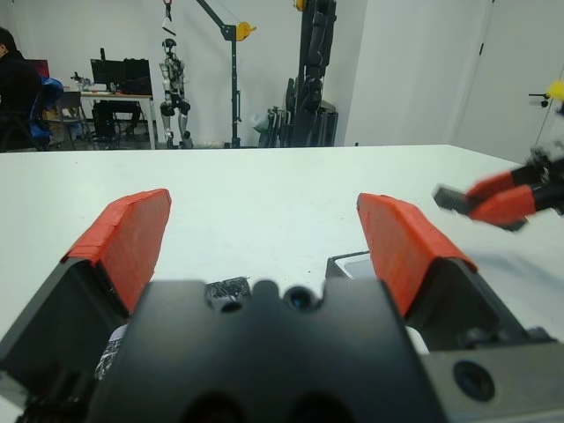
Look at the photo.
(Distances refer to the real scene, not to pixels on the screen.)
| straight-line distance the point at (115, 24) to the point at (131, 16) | 20.9cm. |
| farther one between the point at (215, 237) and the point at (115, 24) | The point at (115, 24). |
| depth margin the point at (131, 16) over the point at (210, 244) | 264.0cm. |
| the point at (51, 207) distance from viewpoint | 36.5cm. |
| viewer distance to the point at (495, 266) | 27.4cm. |
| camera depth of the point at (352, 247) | 29.5cm. |
